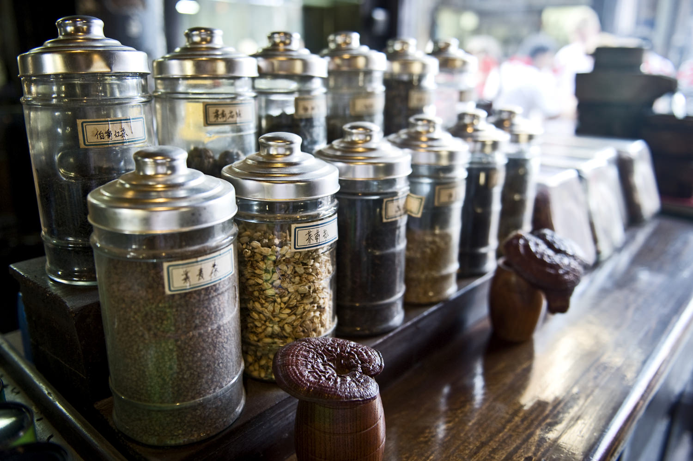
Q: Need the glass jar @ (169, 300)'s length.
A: 25 cm
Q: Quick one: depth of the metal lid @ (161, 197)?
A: 56 cm
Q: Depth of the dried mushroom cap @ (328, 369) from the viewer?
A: 62 cm
